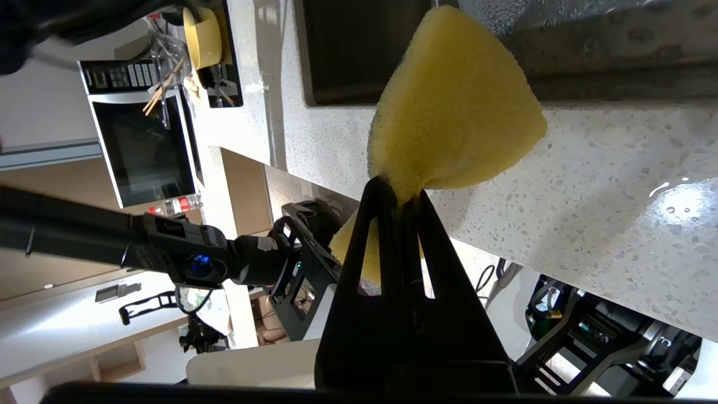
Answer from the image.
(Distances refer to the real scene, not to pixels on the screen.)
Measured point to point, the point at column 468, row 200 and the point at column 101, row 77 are 1390 millimeters apart.
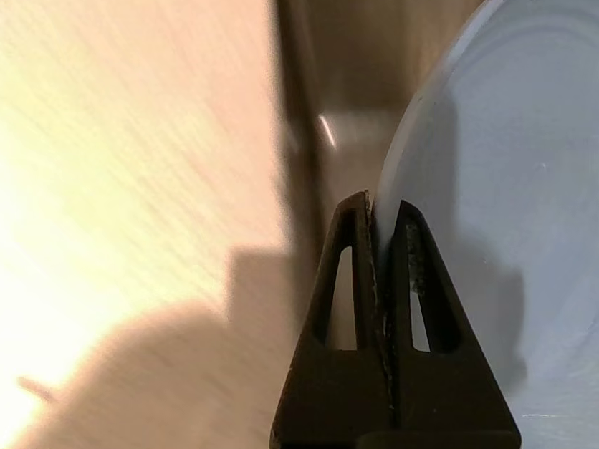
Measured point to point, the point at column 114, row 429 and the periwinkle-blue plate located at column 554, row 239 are 180 millimeters apart.
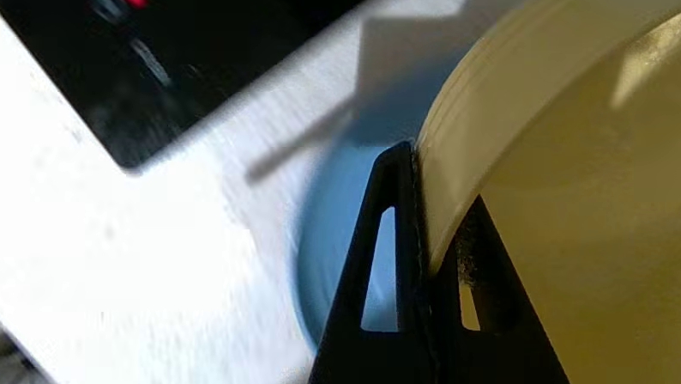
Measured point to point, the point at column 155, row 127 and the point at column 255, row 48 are 64 millimeters apart.
